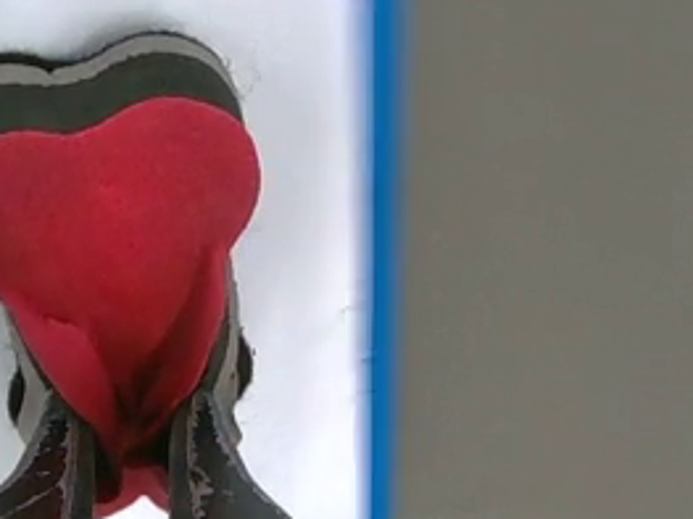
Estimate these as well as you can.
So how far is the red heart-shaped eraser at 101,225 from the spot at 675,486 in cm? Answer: 24.3
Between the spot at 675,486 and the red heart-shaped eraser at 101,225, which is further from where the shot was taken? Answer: spot at 675,486
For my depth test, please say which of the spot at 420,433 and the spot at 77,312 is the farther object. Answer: spot at 420,433
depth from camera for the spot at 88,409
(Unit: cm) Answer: 12.5
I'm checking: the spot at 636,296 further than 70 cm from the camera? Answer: No
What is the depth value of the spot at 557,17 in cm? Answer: 29.4
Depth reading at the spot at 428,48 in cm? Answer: 27.9
